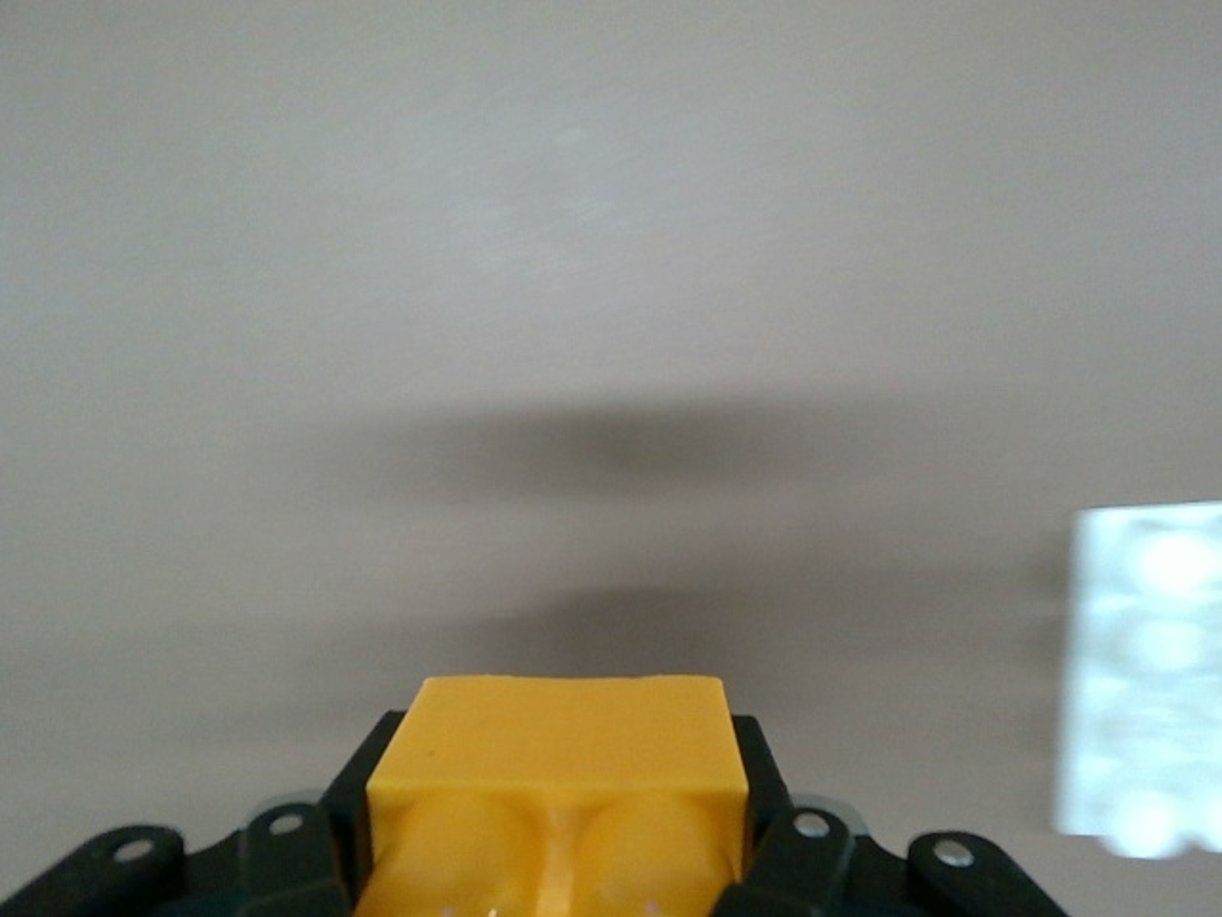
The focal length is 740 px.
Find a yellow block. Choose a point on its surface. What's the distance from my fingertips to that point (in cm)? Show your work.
Where the fingertips would meet: pixel (570, 746), depth ≈ 16.4 cm
Yellow block: pixel (531, 797), depth ≈ 11.6 cm
Ahead = object depth − fingertip depth = 11.6 − 16.4 = -4.8 cm
Right of the fingertips ≈ -0.3 cm
Down from the fingertips ≈ -1.0 cm
Total distance = √(ahead² + right² + down²) = √((-4.8)² + (-0.3)² + (-1.0)²) = 4.9 cm
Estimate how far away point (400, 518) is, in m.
0.252
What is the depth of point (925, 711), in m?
0.272
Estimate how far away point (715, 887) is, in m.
0.106
